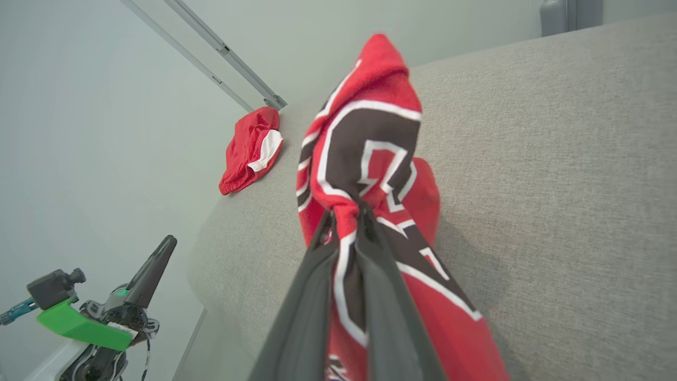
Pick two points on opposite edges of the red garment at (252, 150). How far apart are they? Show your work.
Actual span ~ 19.9 cm
Endpoints: (238, 191), (268, 107)
Apparent span = sqrt((268 - 238)**2 + (191 - 107)**2) = 89 px
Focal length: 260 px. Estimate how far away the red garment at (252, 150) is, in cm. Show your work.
Distance from the camera = focal length * actual span / apparent span = 260 * 19.9 / 89 = 58.1 cm
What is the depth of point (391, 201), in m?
0.10
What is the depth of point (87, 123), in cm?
73.6
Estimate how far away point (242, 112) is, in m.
1.08
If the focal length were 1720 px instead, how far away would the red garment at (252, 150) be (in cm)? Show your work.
Distance from the camera = focal length * actual span / apparent span = 1720 * 19.9 / 89 = 384.6 cm
